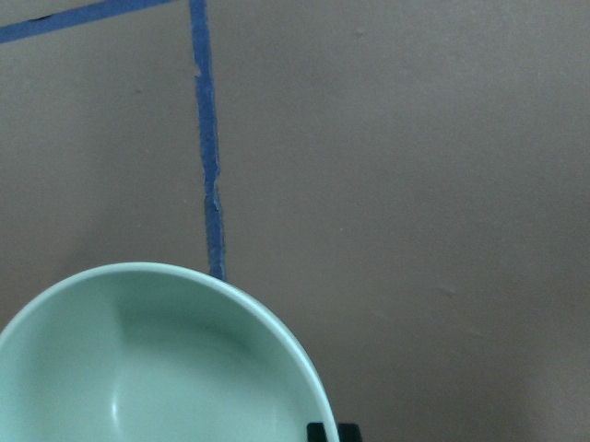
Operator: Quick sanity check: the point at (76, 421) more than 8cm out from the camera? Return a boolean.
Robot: True
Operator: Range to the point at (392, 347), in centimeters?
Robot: Looks like 19.5cm.
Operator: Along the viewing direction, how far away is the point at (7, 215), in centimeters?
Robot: That's 24.5cm.
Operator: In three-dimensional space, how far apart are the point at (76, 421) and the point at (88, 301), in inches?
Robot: I get 2.2in.
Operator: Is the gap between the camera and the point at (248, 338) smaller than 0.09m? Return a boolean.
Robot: False
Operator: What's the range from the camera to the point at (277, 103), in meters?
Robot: It's 0.212m away.
